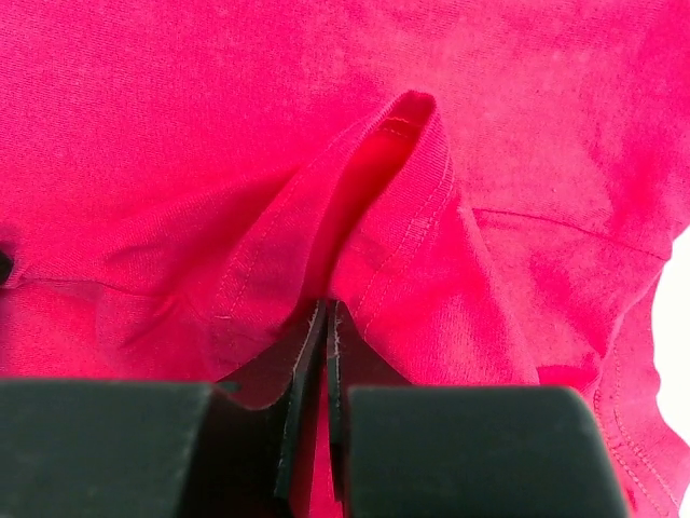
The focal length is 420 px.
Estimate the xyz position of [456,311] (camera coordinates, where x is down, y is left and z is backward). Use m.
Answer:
(0.015, -0.037, -0.139)

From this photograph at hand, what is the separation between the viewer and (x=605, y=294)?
14.8 cm

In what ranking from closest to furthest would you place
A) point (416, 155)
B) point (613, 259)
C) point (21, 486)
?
point (21, 486) < point (416, 155) < point (613, 259)

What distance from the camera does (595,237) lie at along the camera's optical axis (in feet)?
0.484

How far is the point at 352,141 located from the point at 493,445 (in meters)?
0.100

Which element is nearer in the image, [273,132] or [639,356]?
[273,132]

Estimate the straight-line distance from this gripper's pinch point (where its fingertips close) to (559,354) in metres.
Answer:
0.086

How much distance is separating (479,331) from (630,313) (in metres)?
0.068

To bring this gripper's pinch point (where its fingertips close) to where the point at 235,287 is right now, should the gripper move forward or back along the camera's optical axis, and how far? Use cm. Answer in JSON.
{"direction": "back", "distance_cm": 2.0}

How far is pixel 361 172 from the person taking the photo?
13.1 cm

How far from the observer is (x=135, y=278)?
0.427ft

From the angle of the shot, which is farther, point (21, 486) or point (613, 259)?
point (613, 259)

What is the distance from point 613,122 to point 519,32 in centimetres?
4.5

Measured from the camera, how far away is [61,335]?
14.0cm

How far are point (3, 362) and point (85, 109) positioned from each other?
8.8 centimetres

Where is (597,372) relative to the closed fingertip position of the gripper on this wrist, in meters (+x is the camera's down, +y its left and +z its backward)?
(0.023, -0.100, -0.005)

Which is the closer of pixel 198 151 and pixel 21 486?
pixel 21 486

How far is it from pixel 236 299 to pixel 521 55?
0.122m

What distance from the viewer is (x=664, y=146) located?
0.461 feet

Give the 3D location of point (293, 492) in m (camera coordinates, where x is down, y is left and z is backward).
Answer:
(0.037, 0.009, -0.069)

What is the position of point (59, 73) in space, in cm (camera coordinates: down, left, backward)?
(-5.8, 8.6, -12.5)

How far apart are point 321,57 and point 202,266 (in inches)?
3.00

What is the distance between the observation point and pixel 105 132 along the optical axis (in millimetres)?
129

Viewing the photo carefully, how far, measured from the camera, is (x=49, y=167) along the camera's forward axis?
129 millimetres

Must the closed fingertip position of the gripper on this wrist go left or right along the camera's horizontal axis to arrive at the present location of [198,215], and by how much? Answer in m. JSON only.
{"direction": "left", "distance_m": 0.038}

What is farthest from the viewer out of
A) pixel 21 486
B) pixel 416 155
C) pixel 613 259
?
pixel 613 259

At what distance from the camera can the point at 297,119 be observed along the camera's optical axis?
13.5 cm
